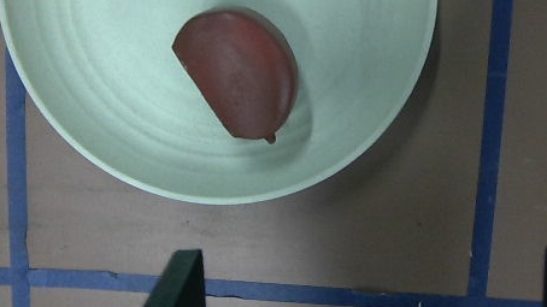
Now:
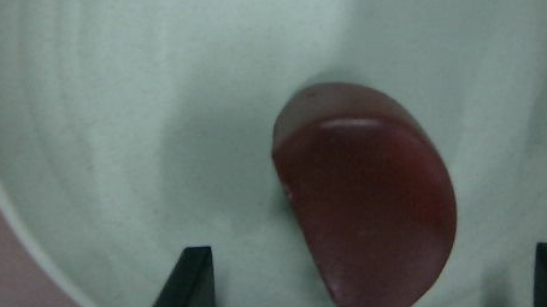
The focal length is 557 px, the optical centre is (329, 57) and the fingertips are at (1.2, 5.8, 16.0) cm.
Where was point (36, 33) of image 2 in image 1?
[46, 11]
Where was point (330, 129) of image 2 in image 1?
[197, 23]
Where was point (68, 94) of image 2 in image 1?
[70, 45]
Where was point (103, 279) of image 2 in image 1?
[104, 149]
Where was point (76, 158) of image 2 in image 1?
[81, 82]
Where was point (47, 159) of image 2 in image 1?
[63, 82]
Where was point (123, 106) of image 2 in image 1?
[104, 49]
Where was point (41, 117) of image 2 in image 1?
[57, 59]
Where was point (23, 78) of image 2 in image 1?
[42, 37]
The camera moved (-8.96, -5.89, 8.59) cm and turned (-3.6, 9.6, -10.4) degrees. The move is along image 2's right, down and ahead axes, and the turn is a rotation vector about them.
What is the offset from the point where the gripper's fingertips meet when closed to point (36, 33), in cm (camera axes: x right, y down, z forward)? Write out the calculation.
Match in image 1: (46, 11)
Lens distortion: small
Corrected for the turn = (46, 11) rotated by (3.6, -9.6, 10.4) degrees = (-69, -97)
Disparity in y = -97 - 33 = -130 px
Pixels from centre = -97 - 57 = -154 px
Depth = (focal length × move down - pixels from centre × move ahead) / disparity = (557 × (-5.89) - (-154) × 8.59) / (-130) = (-3280.73 - (-1322.86)) / (-130) = -1957.87 / (-130) = 15.1 cm
Right of the camera = (x - centre x) × depth / focal length = (36 - 329) × 15.1 / 557 = -7.9 cm
Down from the camera = (y - centre y) × depth / focal length = (33 - 57) × 15.1 / 557 = -0.7 cm
Offset = (right, down, depth) - fingertips = (-7.9, -0.7, 15.1) - (1.2, 5.8, 16.0) = (-9.1, -6.5, -0.9) cm
If I closed now, would that point be between the fingertips? no
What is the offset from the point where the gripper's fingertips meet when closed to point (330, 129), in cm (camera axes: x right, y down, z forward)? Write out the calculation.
Match in image 1: (197, 23)
Lens distortion: small
Corrected for the turn = (197, 23) rotated by (3.6, -9.6, 10.4) degrees = (105, -49)
Disparity in x = 105 - 330 = -225 px
Pixels from centre = 105 - 329 = -224 px
Depth = (focal length × move right - pixels from centre × move ahead) / disparity = (557 × (-8.96) - (-224) × 8.59) / (-225) = (-4990.72 - (-1924.16)) / (-225) = -3066.56 / (-225) = 13.6 cm
Right of the camera = (x - centre x) × depth / focal length = (330 - 329) × 13.6 / 557 = 0.0 cm
Down from the camera = (y - centre y) × depth / focal length = (129 - 57) × 13.6 / 557 = 1.8 cm
Offset = (right, down, depth) - fingertips = (0.0, 1.8, 13.6) - (1.2, 5.8, 16.0) = (-1.2, -4.0, -2.4) cm
If I closed now, would that point be between the fingertips? no
